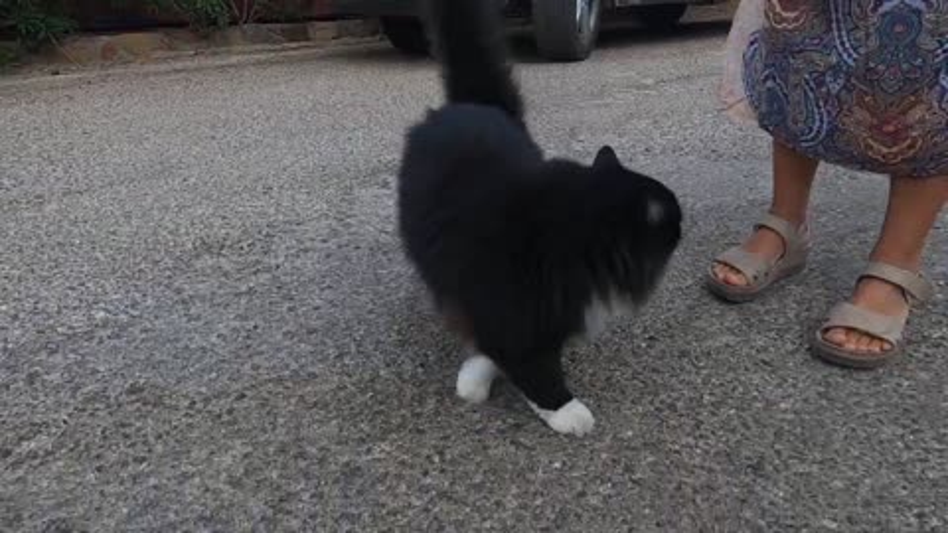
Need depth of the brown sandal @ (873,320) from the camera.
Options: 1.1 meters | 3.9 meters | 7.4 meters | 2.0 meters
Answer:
2.0 meters
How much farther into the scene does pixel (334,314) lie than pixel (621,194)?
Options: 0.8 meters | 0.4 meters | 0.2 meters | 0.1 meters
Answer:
0.4 meters
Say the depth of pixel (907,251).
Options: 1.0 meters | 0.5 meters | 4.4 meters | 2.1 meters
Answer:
2.1 meters
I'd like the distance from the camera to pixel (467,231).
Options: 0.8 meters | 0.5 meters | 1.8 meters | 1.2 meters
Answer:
1.8 meters
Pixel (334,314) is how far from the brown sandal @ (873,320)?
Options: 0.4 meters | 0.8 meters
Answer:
0.8 meters
